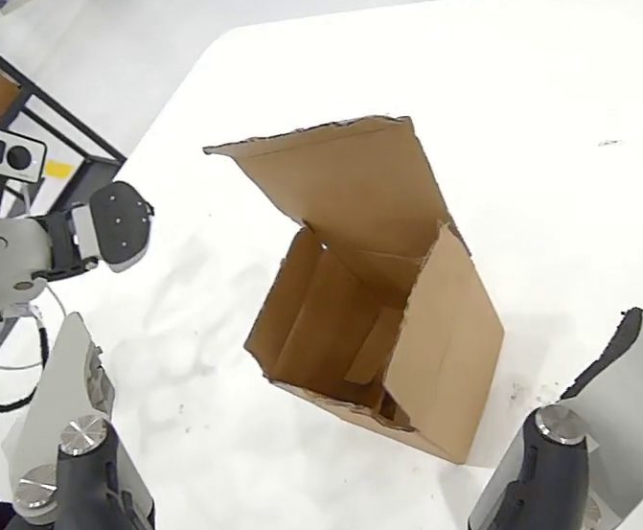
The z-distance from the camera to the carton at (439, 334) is 19.5 centimeters.
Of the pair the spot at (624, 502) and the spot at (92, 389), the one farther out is the spot at (92, 389).
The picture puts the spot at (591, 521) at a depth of 7.2 centimeters.
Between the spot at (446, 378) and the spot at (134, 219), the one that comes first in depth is the spot at (446, 378).
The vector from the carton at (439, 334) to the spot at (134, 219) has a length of 21.5 centimeters.
